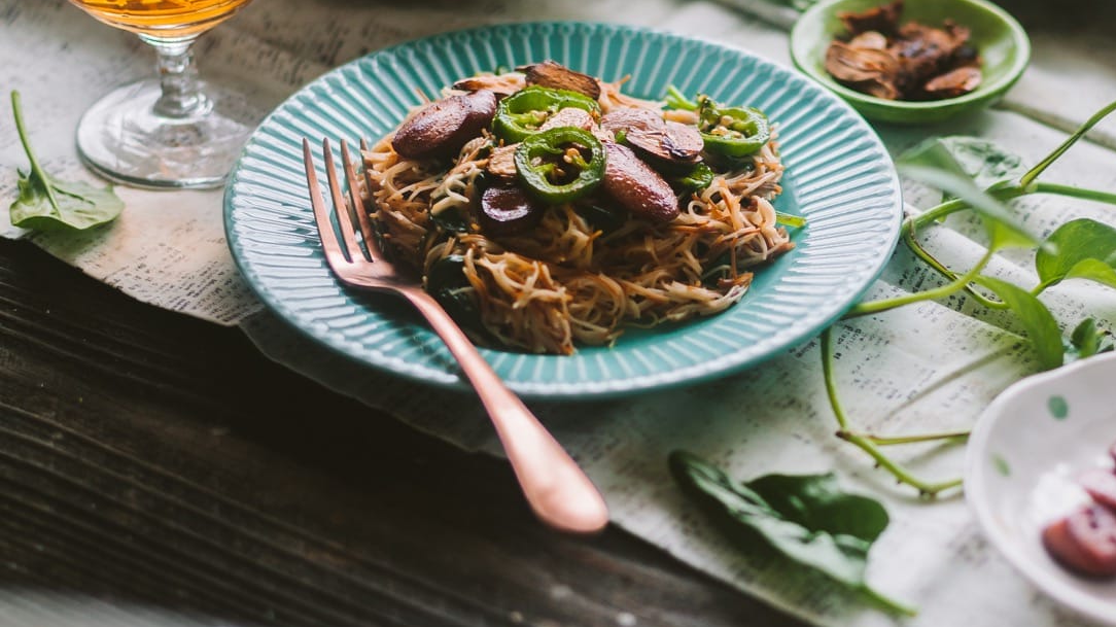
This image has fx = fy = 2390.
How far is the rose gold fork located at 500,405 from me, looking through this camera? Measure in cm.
Around 67.2 cm
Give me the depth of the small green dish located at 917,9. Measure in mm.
Around 877 mm
